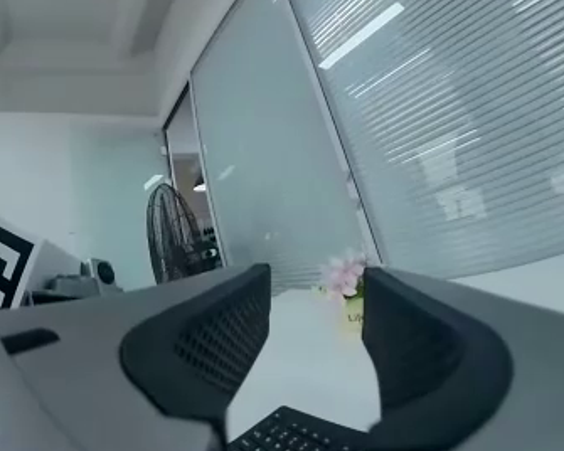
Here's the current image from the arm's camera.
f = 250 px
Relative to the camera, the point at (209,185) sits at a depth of 5.4 feet.
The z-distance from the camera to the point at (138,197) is 7.4 feet.
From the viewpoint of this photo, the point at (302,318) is 2.6 feet away.
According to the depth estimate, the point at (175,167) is 7.7 feet from the camera.
